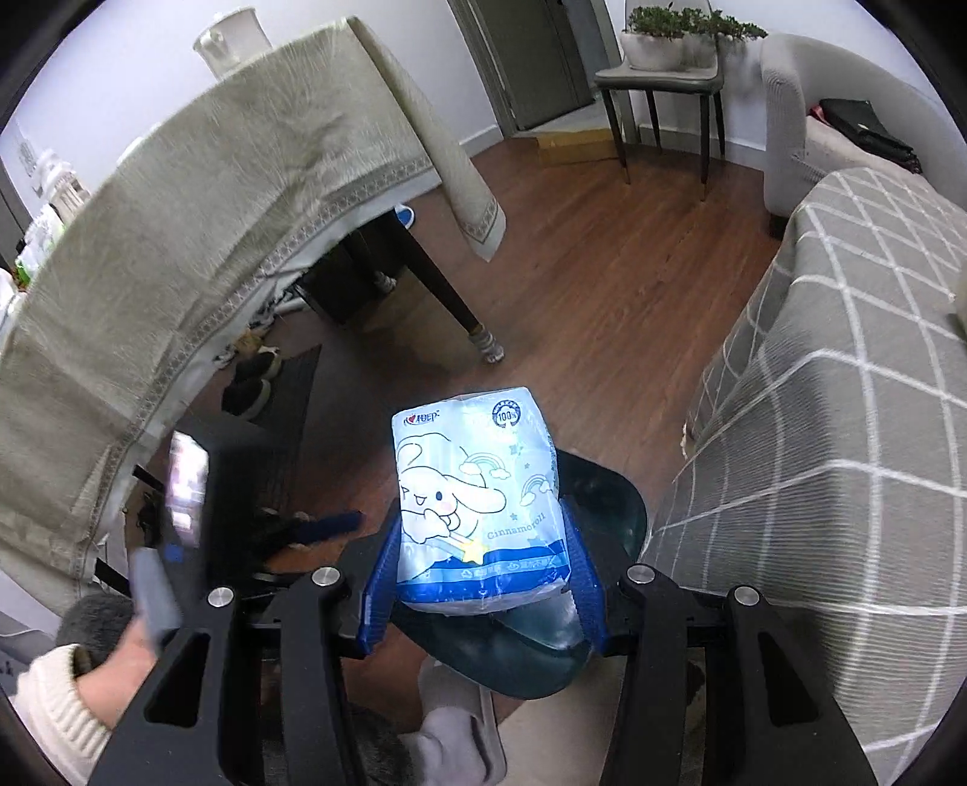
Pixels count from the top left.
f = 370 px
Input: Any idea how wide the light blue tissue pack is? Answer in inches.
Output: 1.9 inches
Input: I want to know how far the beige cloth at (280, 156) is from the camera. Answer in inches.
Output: 12.0 inches
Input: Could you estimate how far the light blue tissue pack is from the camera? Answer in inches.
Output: 3.9 inches
